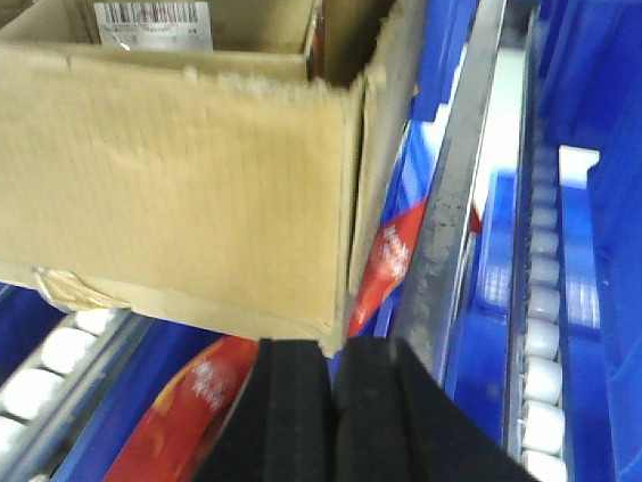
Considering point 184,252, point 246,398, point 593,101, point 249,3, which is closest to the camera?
point 246,398

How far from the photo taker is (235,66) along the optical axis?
1.057 ft

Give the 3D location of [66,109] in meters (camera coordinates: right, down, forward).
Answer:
(-0.129, -0.067, 0.287)

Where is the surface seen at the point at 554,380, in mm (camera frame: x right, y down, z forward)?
(159, 94, 383)

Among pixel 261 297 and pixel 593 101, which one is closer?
pixel 261 297

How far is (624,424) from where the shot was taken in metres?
0.342

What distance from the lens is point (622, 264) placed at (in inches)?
16.27

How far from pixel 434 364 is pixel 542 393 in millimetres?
97

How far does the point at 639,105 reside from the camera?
0.444m

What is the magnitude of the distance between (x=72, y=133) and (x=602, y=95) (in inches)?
19.99

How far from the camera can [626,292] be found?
1.289 ft

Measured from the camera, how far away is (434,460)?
0.077 meters

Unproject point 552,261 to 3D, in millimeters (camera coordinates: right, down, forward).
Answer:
(195, 17, 473)

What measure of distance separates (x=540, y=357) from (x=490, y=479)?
1.191 feet

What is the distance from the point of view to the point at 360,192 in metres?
0.292

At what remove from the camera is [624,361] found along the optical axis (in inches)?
14.43

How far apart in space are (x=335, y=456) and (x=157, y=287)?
0.303 m

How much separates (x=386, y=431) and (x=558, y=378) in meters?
0.337

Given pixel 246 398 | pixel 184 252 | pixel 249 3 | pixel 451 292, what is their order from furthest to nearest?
pixel 249 3, pixel 451 292, pixel 184 252, pixel 246 398

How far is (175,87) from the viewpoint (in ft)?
0.857

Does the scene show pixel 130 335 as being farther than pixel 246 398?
Yes

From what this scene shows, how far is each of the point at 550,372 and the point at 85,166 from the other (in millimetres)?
324

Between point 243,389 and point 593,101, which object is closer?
point 243,389
